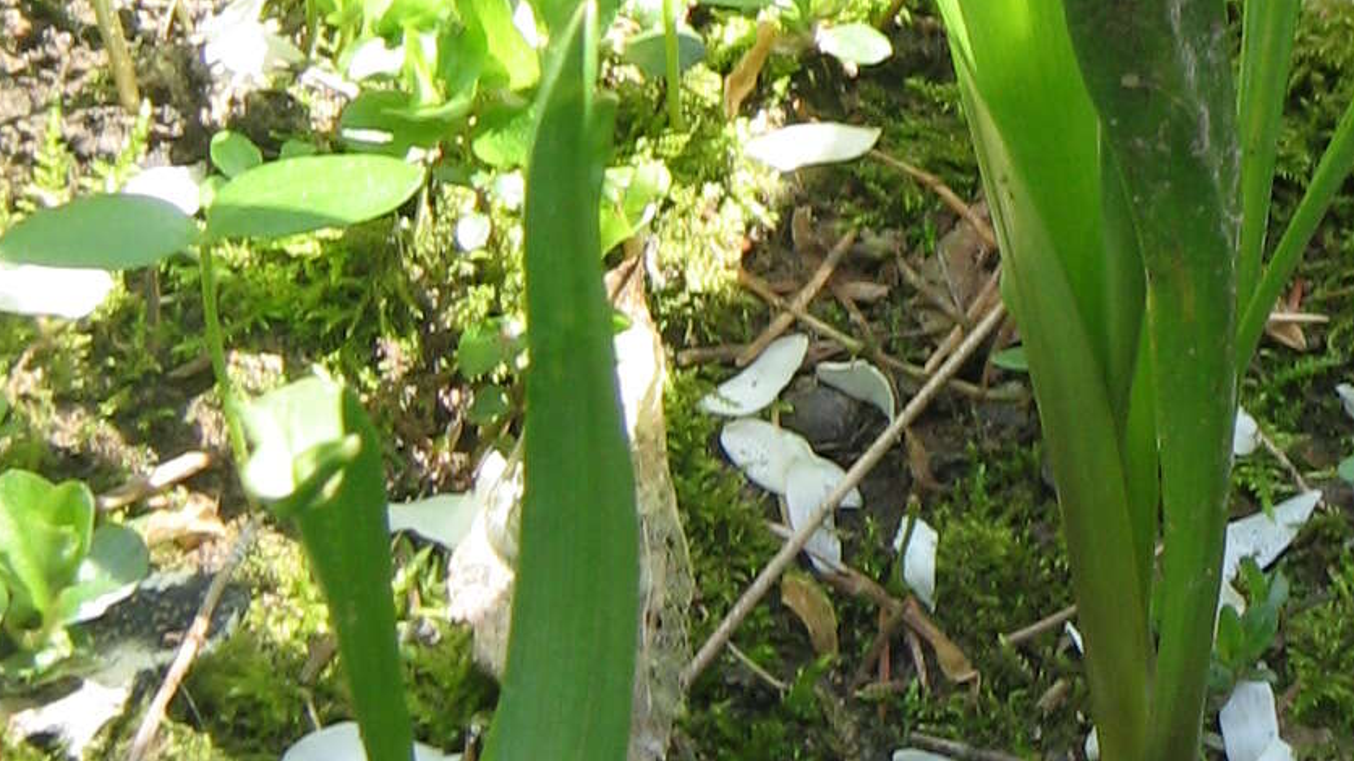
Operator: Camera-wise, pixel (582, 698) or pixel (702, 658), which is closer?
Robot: Pixel (582, 698), by the look of it.
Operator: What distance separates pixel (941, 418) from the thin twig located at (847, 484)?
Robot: I get 0.018 m.
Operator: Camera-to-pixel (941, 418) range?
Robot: It's about 0.474 m away.
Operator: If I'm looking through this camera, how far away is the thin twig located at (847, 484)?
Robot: Close to 0.461 m.
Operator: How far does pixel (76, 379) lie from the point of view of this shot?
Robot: 0.462 m, roughly.
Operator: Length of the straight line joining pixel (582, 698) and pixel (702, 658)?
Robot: ~0.110 m
